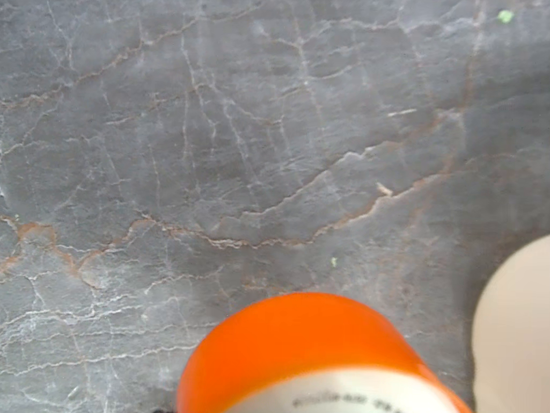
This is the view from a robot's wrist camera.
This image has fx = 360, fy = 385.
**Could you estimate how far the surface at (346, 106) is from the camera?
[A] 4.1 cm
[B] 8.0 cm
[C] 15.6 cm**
C

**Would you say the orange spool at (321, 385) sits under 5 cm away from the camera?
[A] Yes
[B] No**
B

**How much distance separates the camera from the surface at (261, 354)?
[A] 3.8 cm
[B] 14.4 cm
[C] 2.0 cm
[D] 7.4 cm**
D

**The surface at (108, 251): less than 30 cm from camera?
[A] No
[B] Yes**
B

